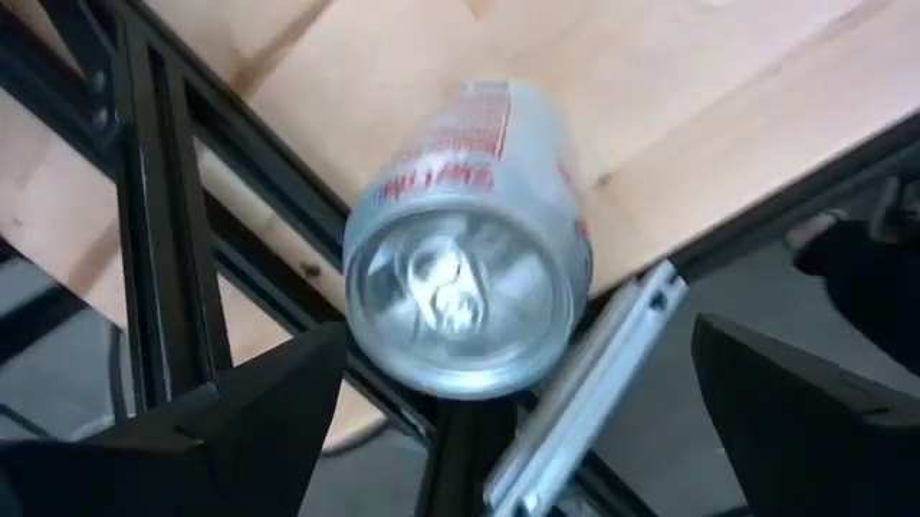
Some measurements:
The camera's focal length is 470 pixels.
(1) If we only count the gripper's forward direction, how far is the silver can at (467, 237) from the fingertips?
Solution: 0.8 cm
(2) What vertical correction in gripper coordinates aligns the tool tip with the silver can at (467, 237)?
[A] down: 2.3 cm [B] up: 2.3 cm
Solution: [B]
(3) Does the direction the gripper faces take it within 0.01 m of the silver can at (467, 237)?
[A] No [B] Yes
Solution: [A]
